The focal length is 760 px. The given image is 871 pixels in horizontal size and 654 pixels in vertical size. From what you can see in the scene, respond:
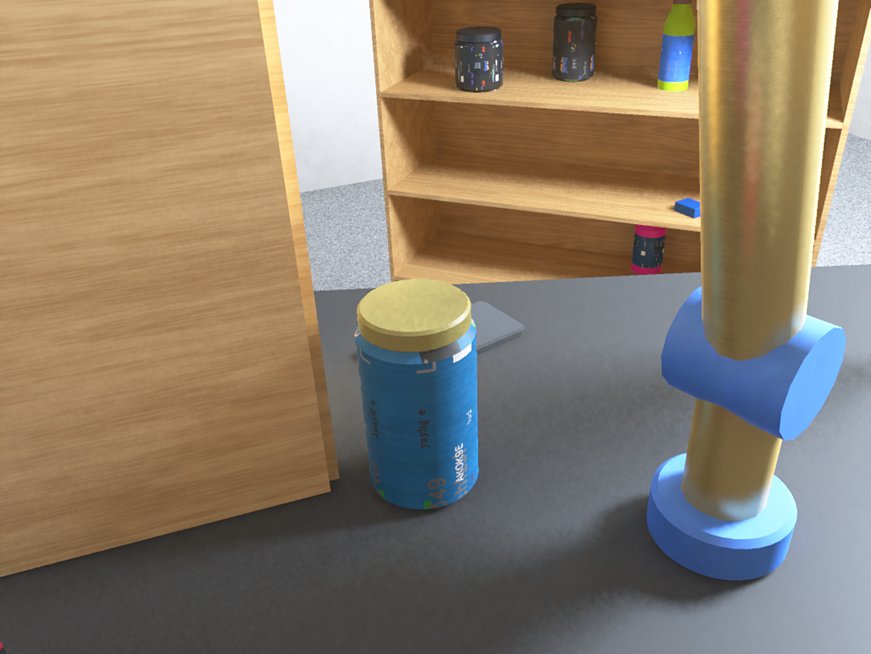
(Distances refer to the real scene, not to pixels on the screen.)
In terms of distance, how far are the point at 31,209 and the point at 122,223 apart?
44mm

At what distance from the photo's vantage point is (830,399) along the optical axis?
61.8 centimetres

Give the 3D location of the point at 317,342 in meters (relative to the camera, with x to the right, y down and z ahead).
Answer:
(-0.078, 0.010, 0.499)

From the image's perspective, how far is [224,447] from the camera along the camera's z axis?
1.631 ft

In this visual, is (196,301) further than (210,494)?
No

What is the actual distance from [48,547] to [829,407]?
0.586 meters

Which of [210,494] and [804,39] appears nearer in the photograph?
[804,39]

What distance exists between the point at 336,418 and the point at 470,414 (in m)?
0.159

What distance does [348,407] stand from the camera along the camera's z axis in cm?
63.5

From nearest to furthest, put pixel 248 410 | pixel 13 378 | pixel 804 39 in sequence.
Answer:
1. pixel 804 39
2. pixel 13 378
3. pixel 248 410

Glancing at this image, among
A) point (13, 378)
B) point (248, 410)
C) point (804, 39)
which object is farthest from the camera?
point (248, 410)

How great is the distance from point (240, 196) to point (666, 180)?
119.2cm

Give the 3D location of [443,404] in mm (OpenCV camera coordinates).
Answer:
(5, 49, 480)

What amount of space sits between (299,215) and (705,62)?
0.794ft

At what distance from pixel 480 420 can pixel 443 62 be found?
3.693 ft

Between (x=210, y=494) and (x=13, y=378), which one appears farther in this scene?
(x=210, y=494)

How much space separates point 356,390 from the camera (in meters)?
0.656

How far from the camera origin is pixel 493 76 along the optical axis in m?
1.328

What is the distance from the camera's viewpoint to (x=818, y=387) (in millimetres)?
414

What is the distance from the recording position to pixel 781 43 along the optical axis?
288 mm

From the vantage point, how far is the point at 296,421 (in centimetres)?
50.6

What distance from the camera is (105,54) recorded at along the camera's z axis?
36.7 cm

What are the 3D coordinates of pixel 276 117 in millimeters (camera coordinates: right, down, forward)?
(-89, -116, 421)
